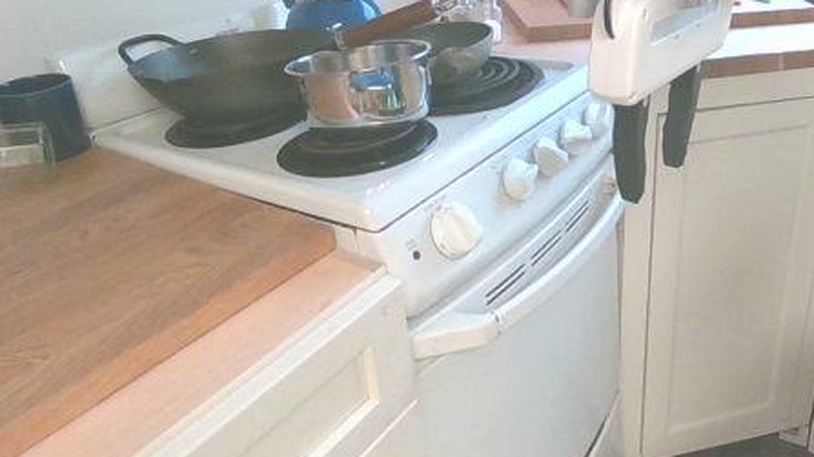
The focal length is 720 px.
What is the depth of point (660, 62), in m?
0.538
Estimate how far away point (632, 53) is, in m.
0.496
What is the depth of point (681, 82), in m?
0.628
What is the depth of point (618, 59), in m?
0.499
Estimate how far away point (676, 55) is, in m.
0.561
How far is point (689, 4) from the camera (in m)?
0.568
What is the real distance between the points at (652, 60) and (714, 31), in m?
0.125
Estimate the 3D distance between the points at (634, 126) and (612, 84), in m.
0.062
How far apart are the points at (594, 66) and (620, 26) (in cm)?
3.5
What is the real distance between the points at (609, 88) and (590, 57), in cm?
2.6
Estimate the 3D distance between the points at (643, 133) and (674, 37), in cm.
7.8
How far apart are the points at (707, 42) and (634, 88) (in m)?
0.137
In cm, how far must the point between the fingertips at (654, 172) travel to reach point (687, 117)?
5.8
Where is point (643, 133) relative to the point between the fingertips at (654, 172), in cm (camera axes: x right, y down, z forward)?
-2.2, -3.3, -6.6
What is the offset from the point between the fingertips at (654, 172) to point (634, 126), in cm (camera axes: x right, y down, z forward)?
-3.0, -3.9, -7.0
